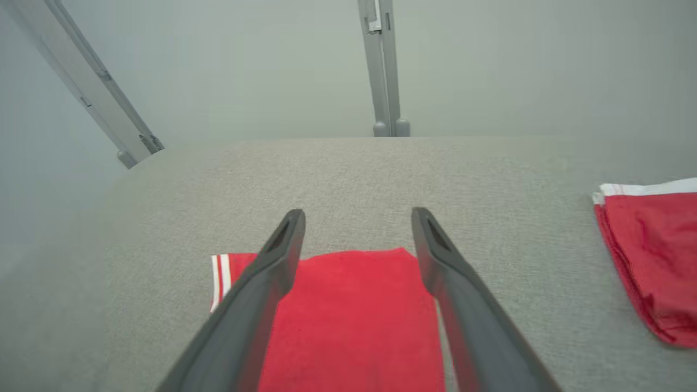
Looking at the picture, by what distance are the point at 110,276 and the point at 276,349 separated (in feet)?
0.985

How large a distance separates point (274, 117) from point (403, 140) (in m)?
0.565

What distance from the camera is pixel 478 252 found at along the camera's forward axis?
0.265 meters

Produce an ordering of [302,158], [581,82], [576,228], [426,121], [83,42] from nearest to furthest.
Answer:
[576,228] < [302,158] < [581,82] < [426,121] < [83,42]

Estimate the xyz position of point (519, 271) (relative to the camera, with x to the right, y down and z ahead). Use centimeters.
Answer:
(15.9, 7.1, 24.4)

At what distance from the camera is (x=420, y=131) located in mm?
785

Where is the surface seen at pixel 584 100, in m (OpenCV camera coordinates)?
(0.546, -0.214, 0.598)

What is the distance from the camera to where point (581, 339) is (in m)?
0.197

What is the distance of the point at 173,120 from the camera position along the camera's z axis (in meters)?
1.034

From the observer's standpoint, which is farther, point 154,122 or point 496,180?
point 154,122

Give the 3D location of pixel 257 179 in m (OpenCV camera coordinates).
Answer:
(-0.144, -0.023, 0.438)

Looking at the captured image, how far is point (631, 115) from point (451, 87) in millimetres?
407

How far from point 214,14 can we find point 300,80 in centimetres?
28.1

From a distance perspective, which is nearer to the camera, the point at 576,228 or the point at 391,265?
the point at 391,265

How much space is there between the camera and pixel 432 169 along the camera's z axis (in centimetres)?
37.6

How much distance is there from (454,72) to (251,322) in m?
0.730

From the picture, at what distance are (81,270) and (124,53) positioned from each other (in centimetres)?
84.2

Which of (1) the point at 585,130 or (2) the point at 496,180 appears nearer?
(2) the point at 496,180

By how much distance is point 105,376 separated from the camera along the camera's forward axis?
263 mm

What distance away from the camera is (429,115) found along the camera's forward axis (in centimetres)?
74.2

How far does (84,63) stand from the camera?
0.901 meters

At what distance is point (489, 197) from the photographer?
1.029 feet

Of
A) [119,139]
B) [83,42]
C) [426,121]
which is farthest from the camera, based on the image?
[119,139]
